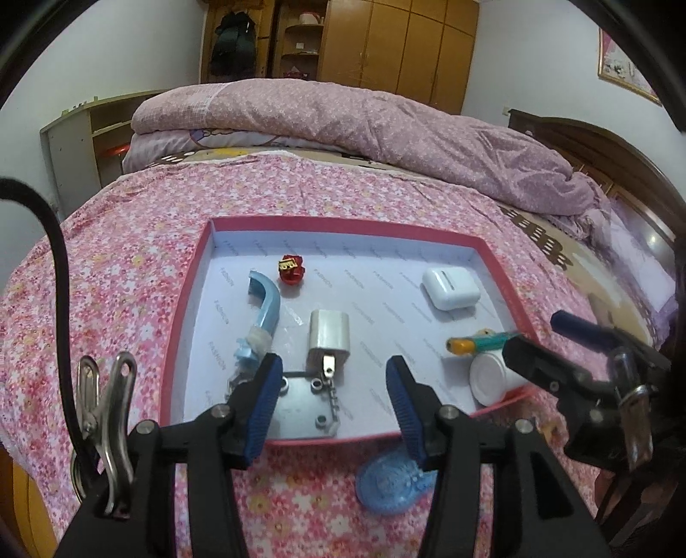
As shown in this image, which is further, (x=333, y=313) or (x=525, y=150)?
(x=525, y=150)

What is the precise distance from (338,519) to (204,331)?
154mm

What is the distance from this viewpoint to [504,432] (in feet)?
0.204

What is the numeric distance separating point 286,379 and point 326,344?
0.035 metres

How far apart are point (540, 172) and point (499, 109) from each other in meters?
1.975

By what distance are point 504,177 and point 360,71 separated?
2.319m

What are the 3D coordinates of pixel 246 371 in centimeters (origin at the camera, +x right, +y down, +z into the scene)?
(-5.3, 4.8, 15.4)

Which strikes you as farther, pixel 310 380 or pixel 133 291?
pixel 133 291

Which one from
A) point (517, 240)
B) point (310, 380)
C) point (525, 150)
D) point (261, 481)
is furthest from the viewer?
point (525, 150)

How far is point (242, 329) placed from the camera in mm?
178

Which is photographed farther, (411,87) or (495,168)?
(411,87)

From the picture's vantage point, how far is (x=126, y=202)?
290 millimetres

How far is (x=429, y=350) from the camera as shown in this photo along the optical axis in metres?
0.193

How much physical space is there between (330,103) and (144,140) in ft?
1.857

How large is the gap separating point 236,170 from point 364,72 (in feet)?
8.382

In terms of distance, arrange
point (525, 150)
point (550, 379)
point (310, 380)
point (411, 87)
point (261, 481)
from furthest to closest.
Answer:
1. point (411, 87)
2. point (525, 150)
3. point (310, 380)
4. point (261, 481)
5. point (550, 379)

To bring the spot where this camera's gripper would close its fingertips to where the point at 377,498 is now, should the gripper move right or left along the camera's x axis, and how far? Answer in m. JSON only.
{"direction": "right", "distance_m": 0.026}

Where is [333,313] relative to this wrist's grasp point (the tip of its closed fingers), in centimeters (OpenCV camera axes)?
(0.1, -2.2, 3.8)

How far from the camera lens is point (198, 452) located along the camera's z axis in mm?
56

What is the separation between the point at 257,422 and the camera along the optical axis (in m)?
0.079

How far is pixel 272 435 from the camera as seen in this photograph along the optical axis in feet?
0.436

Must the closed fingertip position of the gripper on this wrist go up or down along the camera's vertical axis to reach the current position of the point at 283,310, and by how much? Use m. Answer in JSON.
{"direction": "up", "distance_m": 0.022}

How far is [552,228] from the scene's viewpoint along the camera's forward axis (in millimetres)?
568

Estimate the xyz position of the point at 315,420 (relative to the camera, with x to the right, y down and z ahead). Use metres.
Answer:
(-0.010, 0.075, 0.143)

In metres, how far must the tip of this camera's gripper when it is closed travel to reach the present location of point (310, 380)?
0.039

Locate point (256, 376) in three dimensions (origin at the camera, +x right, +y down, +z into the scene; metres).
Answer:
(-0.030, 0.032, 0.097)

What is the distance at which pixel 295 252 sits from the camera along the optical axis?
234mm
